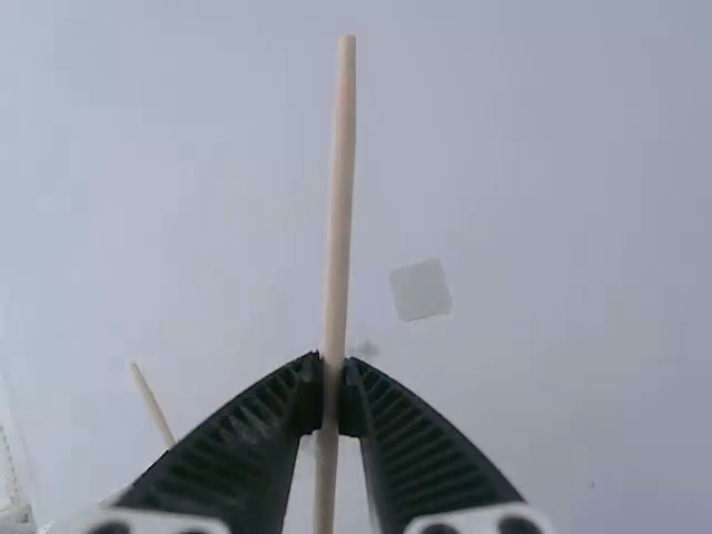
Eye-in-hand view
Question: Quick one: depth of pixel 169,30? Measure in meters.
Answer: 0.456 m

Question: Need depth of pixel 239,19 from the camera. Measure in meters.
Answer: 0.439 m

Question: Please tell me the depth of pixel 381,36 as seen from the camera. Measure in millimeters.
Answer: 407 mm

